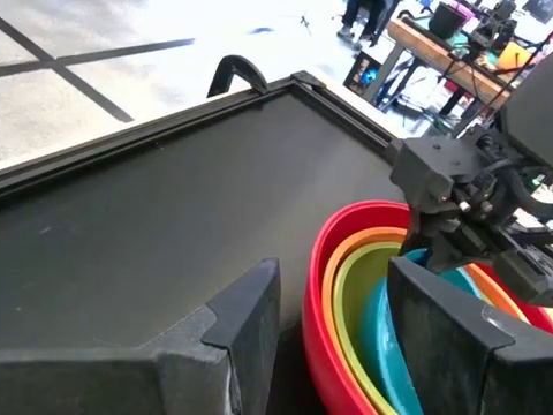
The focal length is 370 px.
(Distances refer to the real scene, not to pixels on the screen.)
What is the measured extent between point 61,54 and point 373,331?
253.6 cm

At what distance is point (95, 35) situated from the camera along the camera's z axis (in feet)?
8.363

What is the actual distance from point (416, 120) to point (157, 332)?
319.6 centimetres

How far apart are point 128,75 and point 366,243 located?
2.383m

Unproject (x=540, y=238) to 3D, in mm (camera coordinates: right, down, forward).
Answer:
(475, 55, 637)

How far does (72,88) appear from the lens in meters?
2.039

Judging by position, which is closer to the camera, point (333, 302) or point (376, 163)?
point (333, 302)

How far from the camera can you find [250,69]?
663 mm

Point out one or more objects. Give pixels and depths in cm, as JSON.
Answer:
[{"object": "orange bowl", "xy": [333, 271], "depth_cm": 30.6}]

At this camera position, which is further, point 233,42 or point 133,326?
point 233,42

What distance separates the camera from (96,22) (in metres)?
2.693

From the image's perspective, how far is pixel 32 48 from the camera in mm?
2162

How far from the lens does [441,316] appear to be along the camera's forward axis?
71 millimetres

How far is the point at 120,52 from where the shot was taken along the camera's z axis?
8.273ft

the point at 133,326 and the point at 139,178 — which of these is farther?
the point at 139,178

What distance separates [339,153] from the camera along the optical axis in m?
0.673

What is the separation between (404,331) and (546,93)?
0.184 meters

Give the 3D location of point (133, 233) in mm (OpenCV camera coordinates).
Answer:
(-141, 26, 377)
